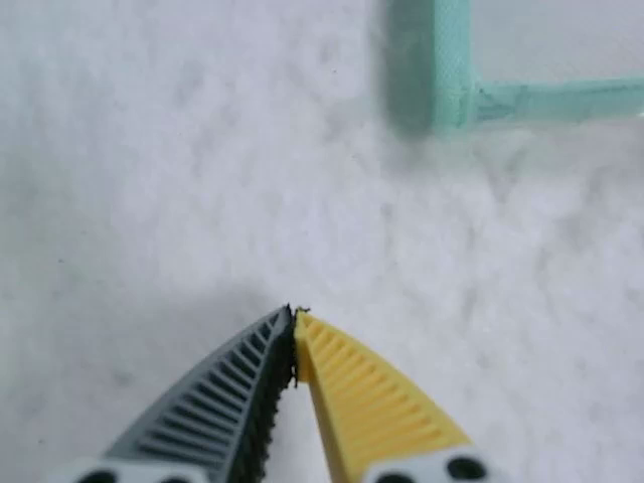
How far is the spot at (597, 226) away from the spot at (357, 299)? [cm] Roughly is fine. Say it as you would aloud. Eight centimetres
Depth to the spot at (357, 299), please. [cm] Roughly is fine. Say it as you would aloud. Fourteen centimetres
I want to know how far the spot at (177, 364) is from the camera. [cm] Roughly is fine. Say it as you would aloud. Fourteen centimetres
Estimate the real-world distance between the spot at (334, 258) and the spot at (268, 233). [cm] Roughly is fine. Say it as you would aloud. Two centimetres
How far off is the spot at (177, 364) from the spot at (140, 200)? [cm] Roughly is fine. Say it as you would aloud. Five centimetres
